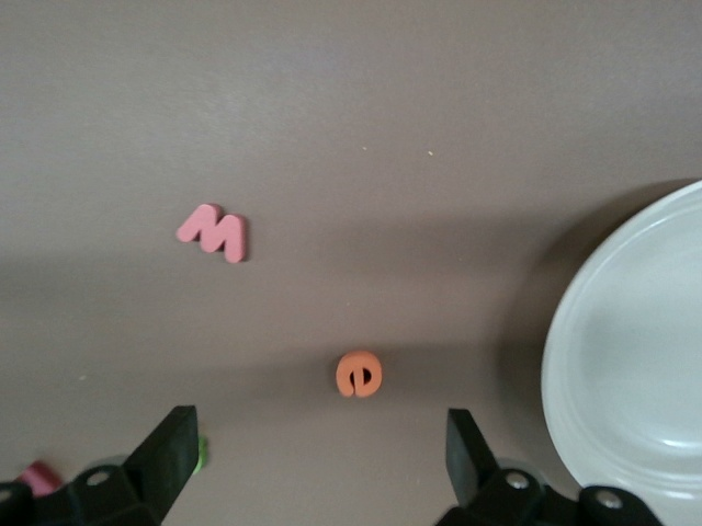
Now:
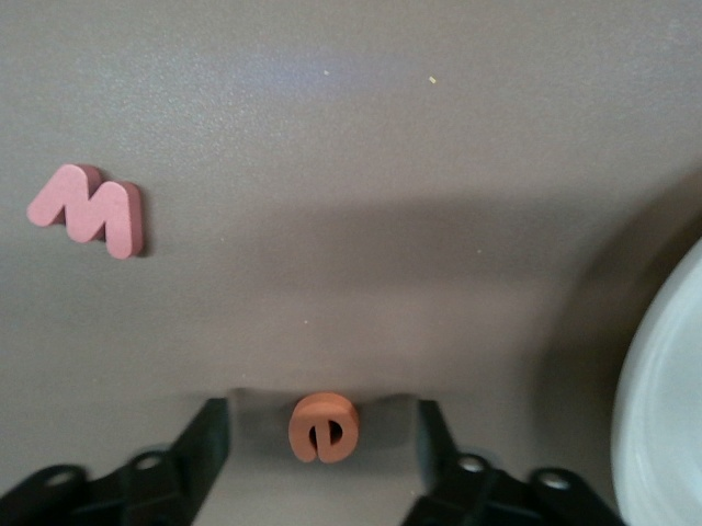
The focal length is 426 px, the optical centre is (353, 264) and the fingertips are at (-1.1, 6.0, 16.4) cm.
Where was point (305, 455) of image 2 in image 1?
[347, 391]
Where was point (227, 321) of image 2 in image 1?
[298, 303]
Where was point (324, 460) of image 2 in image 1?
[359, 395]
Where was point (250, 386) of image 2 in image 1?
[312, 346]
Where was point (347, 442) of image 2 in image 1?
[374, 382]
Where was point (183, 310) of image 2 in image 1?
[270, 296]
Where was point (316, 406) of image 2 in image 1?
[354, 359]
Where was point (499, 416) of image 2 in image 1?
[473, 368]
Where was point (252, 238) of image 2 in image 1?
[315, 249]
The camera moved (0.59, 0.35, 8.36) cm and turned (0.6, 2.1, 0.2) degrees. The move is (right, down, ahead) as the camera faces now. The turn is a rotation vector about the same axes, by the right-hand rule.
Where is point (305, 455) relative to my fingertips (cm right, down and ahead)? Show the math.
In image 1: (347, 391)
Lens distortion: small
Without the rotation = (347, 391) rotated by (-0.6, -2.1, -0.2) degrees = (332, 396)
Shift in y = 396 − 455 = -59 px
Pixels from centre = 396 − 264 = 132 px
Depth = (focal length × move down − pixels from centre × move ahead) / shift = (426 × 0.35 − 132 × 8.36) / (-59) = (149.1 − 1103.52) / (-59) = -954.42 / (-59) = 16.2 cm
Right of the camera = (x − centre x) × depth / focal length = (305 − 353) × 16.2 / 426 = -1.8 cm
Down from the camera = (y − centre y) × depth / focal length = (455 − 264) × 16.2 / 426 = 7.3 cm
From the fingertips = (right, down, depth) − fingertips = (-1.8, 7.3, 16.2) − (-1.1, 6.0, 16.4) = (-0.7, 1.3, -0.2) cm
Is that point where the fingertips would close? maybe
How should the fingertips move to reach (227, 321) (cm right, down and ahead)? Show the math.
In image 1: (298, 303)
Lens distortion: small
Without the rotation = (298, 303) rotated by (-0.6, -2.1, -0.2) degrees = (282, 308)
Shift in x = 282 − 227 = 55 px
Pixels from centre = 282 − 353 = -71 px
Depth = (focal length × move right − pixels from centre × move ahead) / shift = (426 × 0.59 − (-71) × 8.36) / 55 = (251.34 − (-593.56)) / 55 = 844.9 / 55 = 15.4 cm
Right of the camera = (x − centre x) × depth / focal length = (227 − 353) × 15.4 / 426 = -4.6 cm
Down from the camera = (y − centre y) × depth / focal length = (321 − 264) × 15.4 / 426 = 2.1 cm
From the fingertips = (right, down, depth) − fingertips = (-4.6, 2.1, 15.4) − (-1.1, 6.0, 16.4) = (-3.5, -3.9, -1.0) cm
Is that point where the fingertips would close? no
